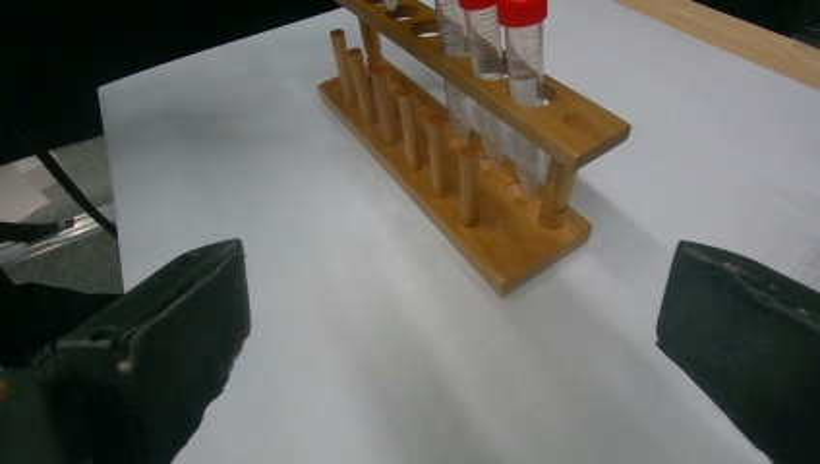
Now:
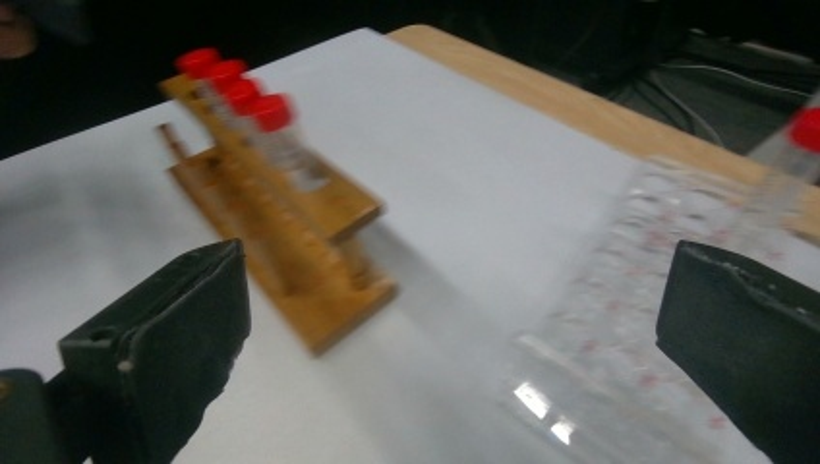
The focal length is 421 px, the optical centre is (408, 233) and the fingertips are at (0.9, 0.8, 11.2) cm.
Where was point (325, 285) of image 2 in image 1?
[512, 219]
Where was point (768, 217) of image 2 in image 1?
out of view
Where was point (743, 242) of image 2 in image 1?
out of view
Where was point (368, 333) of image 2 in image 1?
[558, 275]
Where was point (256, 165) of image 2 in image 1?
[458, 74]
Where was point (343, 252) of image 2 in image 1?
[556, 182]
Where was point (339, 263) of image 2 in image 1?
[522, 198]
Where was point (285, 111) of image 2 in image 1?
[543, 1]
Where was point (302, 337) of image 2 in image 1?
[494, 271]
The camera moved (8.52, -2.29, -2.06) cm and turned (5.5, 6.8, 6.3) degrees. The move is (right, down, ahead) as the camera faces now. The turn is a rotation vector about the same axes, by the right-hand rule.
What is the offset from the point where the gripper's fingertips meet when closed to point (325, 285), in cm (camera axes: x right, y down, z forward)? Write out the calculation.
Match in image 1: (512, 219)
Lens distortion: small
Without the rotation = (512, 219) rotated by (-5.5, -6.8, -6.3) degrees = (460, 251)
Shift in x = 460 - 325 = 135 px
Pixels from centre = 460 - 408 = 52 px
Depth = (focal length * move right - pixels from centre * move ahead) / shift = (421 * 8.52 - 52 * (-2.06)) / 135 = (3586.92 - (-107.12)) / 135 = 3694.04 / 135 = 27.4 cm
Right of the camera = (x - centre x) * depth / focal length = (325 - 408) * 27.4 / 421 = -5.4 cm
Down from the camera = (y - centre y) * depth / focal length = (285 - 233) * 27.4 / 421 = 3.4 cm
Offset = (right, down, depth) - fingertips = (-5.4, 3.4, 27.4) - (0.9, 0.8, 11.2) = (-6.3, 2.6, 16.2) cm
Between the fingers? no
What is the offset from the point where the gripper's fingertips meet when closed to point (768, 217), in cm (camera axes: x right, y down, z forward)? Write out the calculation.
Match in image 1: out of view, so can't triangulate
Estimated depth ≈ 20.5 cm
Right of the camera ≈ 17.7 cm
Down from the camera ≈ -0.8 cm
Offset = (right, down, depth) - fingertips = (17.7, -0.8, 20.5) - (0.9, 0.8, 11.2) = (16.8, -1.6, 9.3) cm
Between the fingers? no
